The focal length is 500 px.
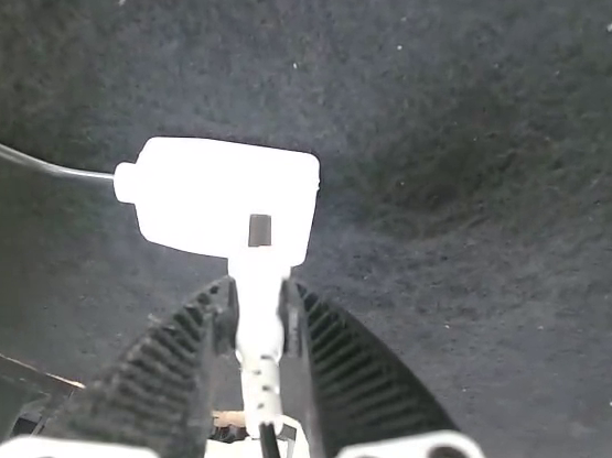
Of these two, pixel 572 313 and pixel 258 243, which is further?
pixel 572 313

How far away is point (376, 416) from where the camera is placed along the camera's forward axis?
87 millimetres

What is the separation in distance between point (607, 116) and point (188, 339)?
110mm

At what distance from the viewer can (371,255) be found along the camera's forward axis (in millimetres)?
162

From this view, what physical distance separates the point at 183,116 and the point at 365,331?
0.073 meters

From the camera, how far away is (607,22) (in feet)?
0.352

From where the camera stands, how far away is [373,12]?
0.110m

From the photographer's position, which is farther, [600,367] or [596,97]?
[600,367]

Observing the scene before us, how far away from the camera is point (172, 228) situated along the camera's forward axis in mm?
147

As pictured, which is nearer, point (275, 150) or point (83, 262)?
point (275, 150)

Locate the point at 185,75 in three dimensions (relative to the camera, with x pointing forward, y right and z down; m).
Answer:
(0.125, -0.030, -0.039)

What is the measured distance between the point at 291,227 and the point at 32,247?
0.330 ft

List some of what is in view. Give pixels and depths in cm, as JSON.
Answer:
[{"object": "white plug", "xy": [261, 336], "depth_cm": 12.4}, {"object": "white outlet socket", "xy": [222, 197], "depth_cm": 13.9}]

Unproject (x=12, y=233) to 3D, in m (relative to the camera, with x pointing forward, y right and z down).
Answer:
(0.173, -0.103, 0.002)

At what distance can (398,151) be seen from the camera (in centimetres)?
13.4

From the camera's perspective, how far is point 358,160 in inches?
5.39

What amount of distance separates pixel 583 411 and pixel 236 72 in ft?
0.647

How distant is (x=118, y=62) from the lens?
0.406 feet
